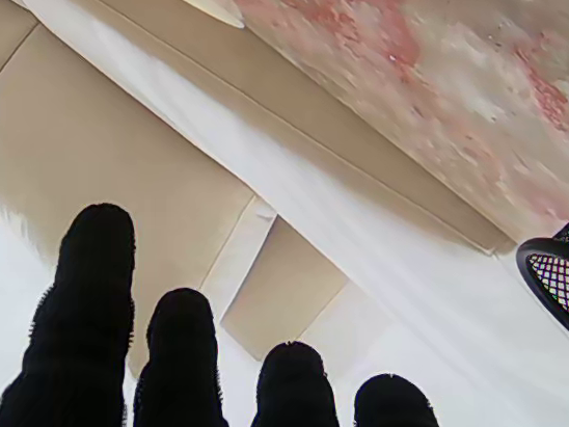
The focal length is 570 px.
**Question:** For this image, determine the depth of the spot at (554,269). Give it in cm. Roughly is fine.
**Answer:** 24 cm

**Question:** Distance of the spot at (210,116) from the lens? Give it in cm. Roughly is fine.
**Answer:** 62 cm

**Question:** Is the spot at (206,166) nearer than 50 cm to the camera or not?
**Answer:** no

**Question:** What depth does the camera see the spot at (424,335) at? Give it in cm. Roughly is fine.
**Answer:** 55 cm

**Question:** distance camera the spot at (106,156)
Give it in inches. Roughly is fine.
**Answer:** 25 in

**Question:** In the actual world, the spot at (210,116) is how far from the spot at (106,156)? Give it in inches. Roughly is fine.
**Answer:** 5 in

